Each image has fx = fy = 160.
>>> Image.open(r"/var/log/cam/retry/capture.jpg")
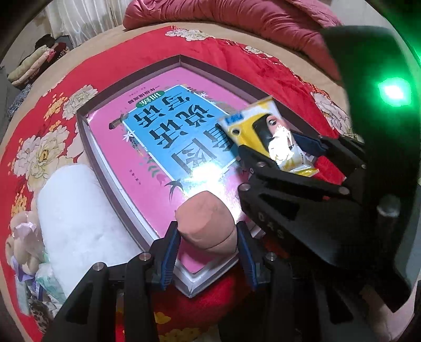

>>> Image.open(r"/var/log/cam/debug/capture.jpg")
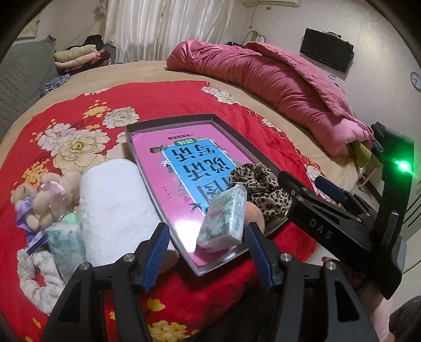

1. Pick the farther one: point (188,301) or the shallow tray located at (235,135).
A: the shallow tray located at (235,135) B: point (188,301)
A
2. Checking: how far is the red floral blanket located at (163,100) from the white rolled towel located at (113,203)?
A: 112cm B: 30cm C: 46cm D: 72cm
C
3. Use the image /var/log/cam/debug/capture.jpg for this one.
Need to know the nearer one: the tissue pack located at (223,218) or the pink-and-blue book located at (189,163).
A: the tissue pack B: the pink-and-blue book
A
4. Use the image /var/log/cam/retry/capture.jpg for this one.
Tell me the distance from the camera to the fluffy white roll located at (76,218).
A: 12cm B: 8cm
B
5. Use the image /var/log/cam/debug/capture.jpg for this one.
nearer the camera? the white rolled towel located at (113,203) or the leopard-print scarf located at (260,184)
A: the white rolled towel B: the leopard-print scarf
A
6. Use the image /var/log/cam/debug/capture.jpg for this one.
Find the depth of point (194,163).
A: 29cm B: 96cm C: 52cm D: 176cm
A
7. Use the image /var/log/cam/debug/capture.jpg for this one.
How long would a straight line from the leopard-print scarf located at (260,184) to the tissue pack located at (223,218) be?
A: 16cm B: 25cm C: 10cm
C
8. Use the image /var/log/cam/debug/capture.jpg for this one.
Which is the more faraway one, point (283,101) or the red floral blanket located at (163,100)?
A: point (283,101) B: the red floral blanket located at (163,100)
A
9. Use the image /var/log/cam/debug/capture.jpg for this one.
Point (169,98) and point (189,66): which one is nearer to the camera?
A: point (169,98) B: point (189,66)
A
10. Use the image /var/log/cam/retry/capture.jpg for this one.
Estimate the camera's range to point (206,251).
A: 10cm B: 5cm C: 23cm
A
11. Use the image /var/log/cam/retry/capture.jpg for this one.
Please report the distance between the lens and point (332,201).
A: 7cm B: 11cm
A
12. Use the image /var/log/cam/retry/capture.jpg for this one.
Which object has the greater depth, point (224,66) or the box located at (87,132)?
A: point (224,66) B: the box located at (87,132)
A
